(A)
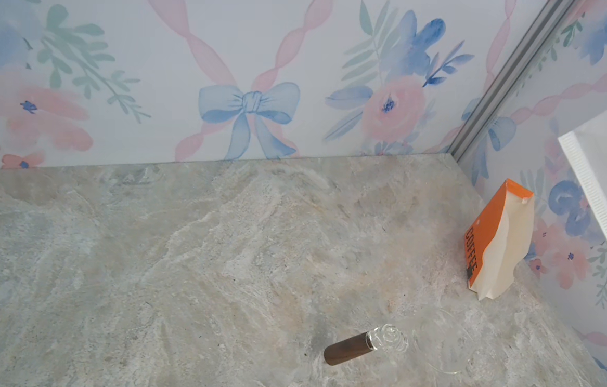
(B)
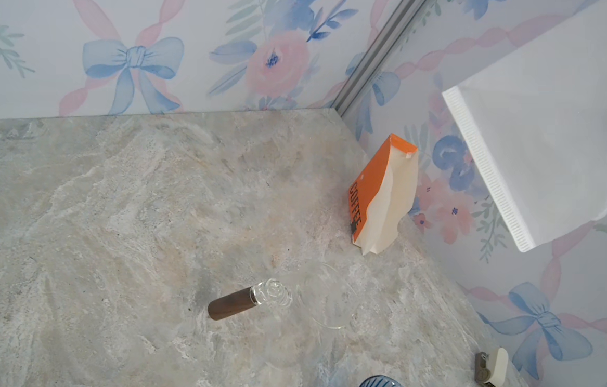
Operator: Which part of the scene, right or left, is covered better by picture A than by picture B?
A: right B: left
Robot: B
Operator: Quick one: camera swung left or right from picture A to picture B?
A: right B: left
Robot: A
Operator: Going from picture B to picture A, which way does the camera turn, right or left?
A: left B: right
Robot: A
